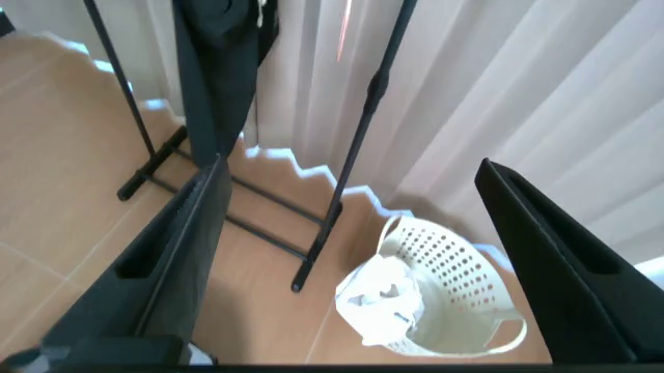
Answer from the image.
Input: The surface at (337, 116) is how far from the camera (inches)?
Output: 46.9 inches.
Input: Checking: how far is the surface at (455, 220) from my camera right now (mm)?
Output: 1315 millimetres.
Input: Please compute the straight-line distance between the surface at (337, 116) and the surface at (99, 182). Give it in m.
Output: 0.951 metres.
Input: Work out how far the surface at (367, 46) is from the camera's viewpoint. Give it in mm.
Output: 906 millimetres.
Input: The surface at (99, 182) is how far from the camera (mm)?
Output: 1276 millimetres.
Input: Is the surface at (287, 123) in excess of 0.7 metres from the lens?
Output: Yes.
